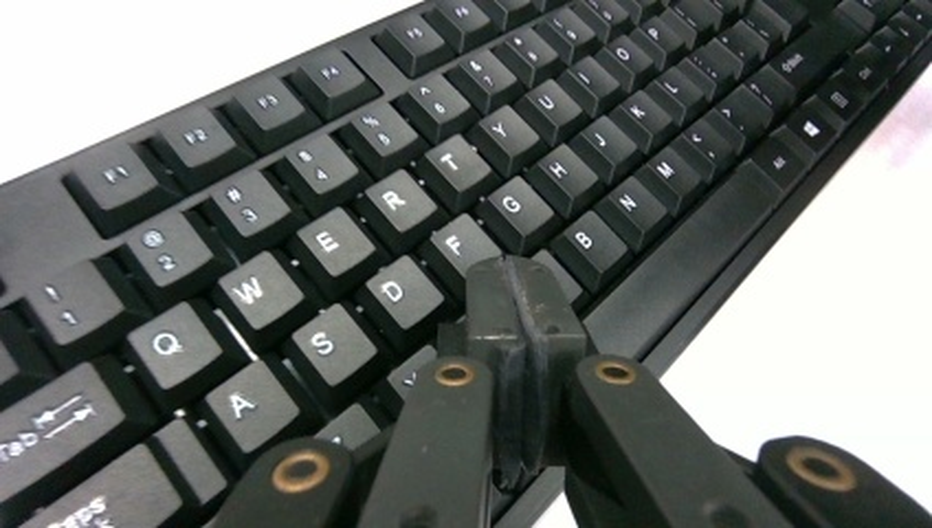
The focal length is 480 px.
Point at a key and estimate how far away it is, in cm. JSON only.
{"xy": [82, 419], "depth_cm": 8.5}
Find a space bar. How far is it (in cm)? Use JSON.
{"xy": [651, 298], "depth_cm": 12.2}
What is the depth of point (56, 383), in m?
0.087
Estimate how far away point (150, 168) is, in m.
0.107
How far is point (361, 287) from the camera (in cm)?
10.7
